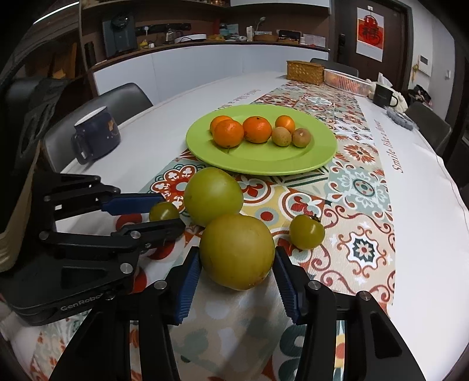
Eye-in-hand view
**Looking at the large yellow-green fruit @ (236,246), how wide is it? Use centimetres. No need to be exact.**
5cm

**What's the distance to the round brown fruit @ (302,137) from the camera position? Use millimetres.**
217mm

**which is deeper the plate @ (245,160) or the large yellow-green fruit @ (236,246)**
The plate

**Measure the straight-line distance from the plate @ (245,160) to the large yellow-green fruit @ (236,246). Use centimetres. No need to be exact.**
13cm

